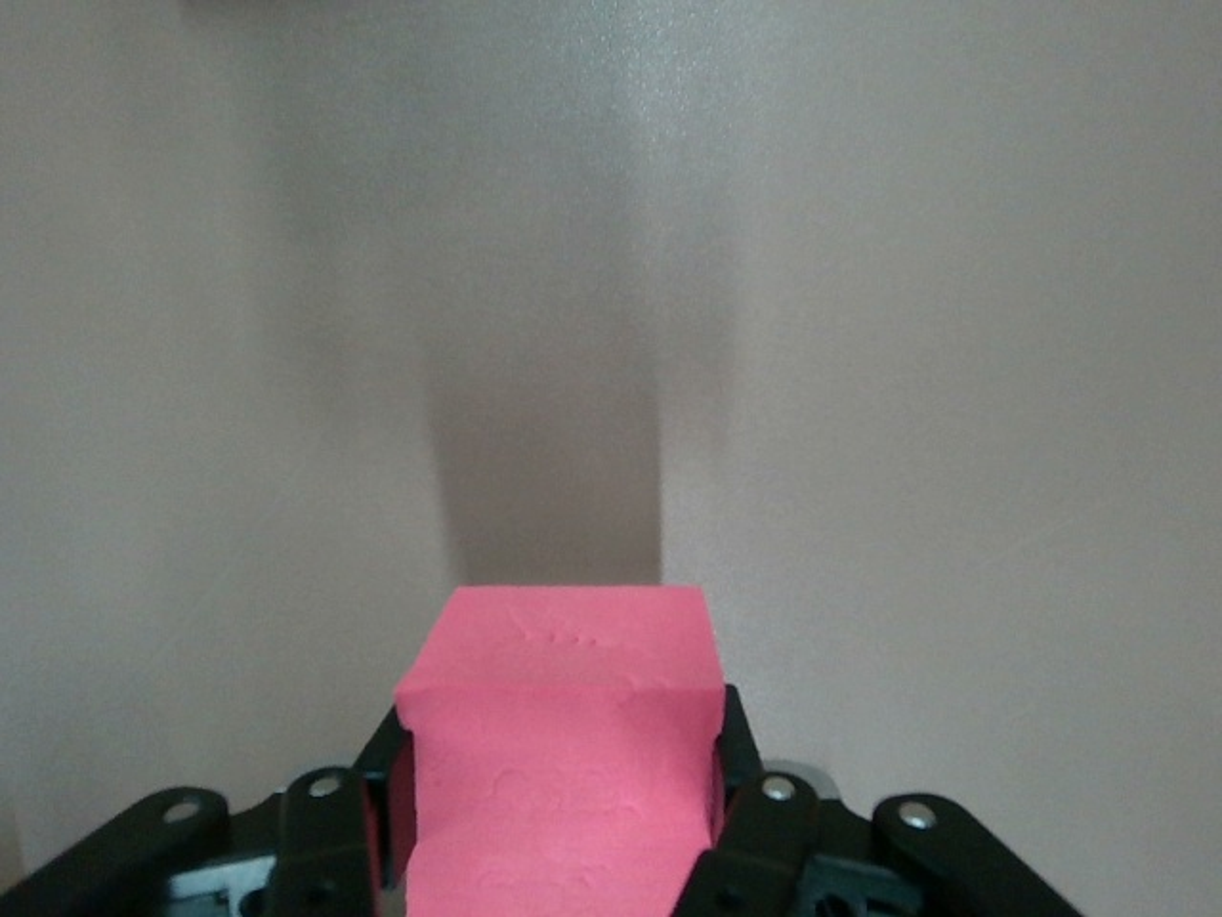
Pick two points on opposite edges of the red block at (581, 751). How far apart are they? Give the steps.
True size ~ 5.5 cm
Edges: (415, 751), (716, 751)
Size in the image = 716 - 415 = 301 px
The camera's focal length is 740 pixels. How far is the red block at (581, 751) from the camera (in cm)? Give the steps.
Depth = focal length * true size / size in the image = 740 * 5.5 / 301 = 13.5 cm
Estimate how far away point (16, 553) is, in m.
0.239
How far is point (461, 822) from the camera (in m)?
0.135
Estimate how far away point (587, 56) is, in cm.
21.8
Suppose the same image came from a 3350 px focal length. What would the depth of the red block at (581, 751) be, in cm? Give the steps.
Depth = focal length * true size / size in the image = 3350 * 5.5 / 301 = 61.2 cm
